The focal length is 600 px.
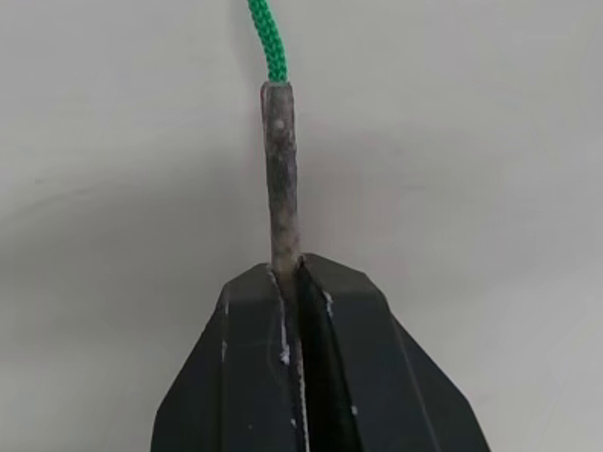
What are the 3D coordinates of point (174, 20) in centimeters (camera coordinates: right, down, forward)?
(-2.2, -3.5, 10.1)

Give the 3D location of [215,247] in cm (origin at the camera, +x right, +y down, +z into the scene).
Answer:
(-1.5, 0.4, 10.0)

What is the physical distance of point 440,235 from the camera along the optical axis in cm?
11.1

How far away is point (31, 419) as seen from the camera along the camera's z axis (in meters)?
0.092

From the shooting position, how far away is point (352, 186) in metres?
0.107

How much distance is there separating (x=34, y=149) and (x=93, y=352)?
0.035 m

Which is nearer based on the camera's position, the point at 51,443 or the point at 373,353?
the point at 373,353

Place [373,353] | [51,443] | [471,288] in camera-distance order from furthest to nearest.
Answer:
[471,288] → [51,443] → [373,353]

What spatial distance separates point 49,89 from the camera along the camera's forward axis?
9.6cm

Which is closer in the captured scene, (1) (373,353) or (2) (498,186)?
(1) (373,353)

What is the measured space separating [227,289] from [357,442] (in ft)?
0.105

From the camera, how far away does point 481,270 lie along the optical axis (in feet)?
0.373

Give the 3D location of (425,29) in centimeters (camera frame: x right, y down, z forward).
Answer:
(2.2, -3.6, 11.3)

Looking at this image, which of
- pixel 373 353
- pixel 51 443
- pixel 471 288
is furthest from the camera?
pixel 471 288

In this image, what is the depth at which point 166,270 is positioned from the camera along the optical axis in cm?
9.8

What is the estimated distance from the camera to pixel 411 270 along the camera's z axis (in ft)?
0.358

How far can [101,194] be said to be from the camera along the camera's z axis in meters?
0.097

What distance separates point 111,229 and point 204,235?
16mm

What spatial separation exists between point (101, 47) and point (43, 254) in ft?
0.119

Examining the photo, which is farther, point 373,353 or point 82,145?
point 82,145

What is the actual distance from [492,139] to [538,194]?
0.045ft

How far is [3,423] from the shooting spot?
9.1 cm

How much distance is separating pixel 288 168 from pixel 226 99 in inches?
0.64
